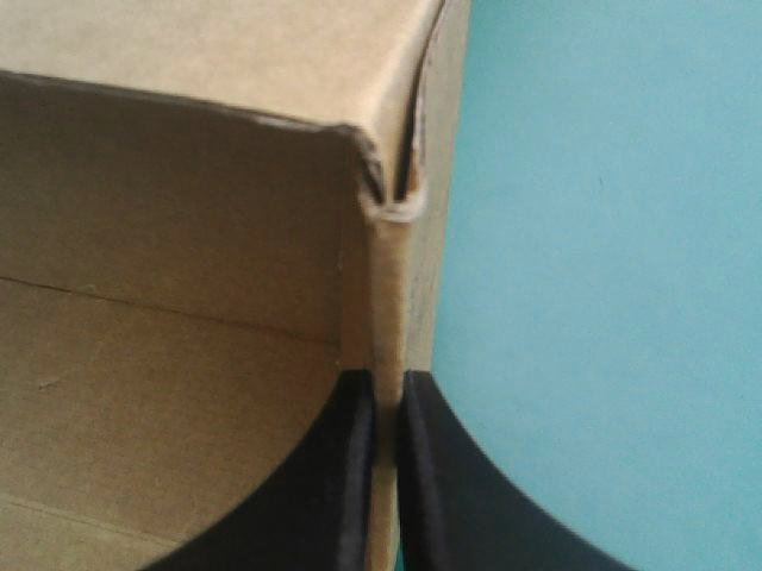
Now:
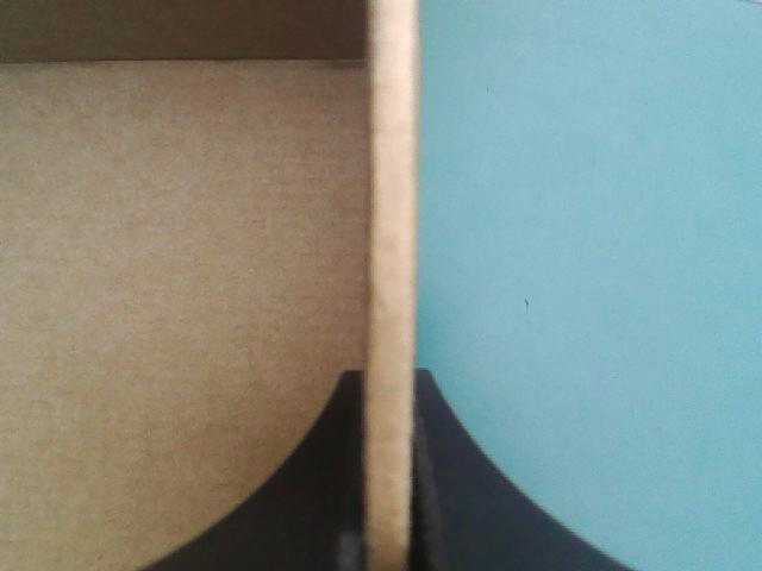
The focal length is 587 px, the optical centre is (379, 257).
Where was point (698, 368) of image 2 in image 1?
[760, 268]
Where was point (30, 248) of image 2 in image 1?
out of view
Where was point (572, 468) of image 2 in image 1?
[623, 343]
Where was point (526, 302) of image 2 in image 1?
[594, 188]
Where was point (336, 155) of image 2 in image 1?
out of view
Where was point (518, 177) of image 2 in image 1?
[600, 75]
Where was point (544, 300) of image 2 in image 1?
[613, 188]
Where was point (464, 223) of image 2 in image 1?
[542, 109]
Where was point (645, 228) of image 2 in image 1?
[721, 136]
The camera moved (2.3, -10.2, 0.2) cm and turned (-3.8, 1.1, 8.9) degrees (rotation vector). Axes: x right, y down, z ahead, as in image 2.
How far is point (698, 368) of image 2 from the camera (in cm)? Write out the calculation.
In image 1: (760, 268)
Lens distortion: small
Corrected for the turn = (760, 268) rotated by (3.8, -1.1, -8.9) degrees = (740, 172)
Parallax in y = 172 − 368 = -196 px
Pixels from centre = 172 − 257 = -85 px
Depth = (focal length × move down − pixels from centre × move ahead) / parallax = (587 × (-10.2) − (-85) × 0.2) / (-196) = (-5987.4 − (-17)) / (-196) = -5970.4 / (-196) = 30.5 cm
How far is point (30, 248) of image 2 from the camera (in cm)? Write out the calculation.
In image 1: out of view, so can't triangulate
Depth ≈ 16.3 cm
